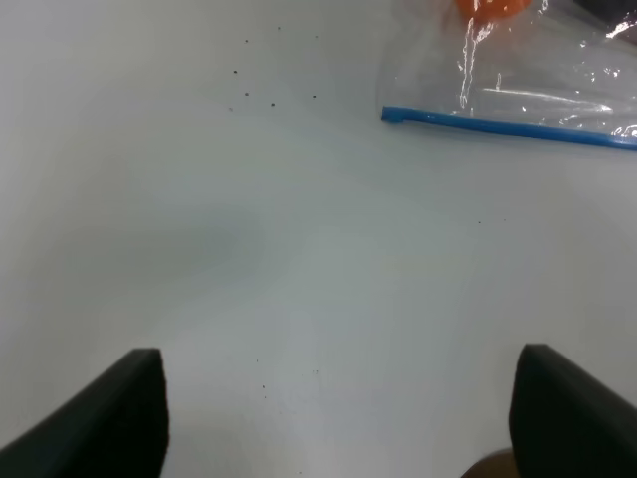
Camera view: the blue strip @ (394, 115) left or right of the gripper?
(1) left
(2) right
Answer: (2)
Along the gripper's forward direction, how far do the fingertips have left to the blue strip @ (394, 115)?
(1) 7.0in
(2) 14.8in
Answer: (2)
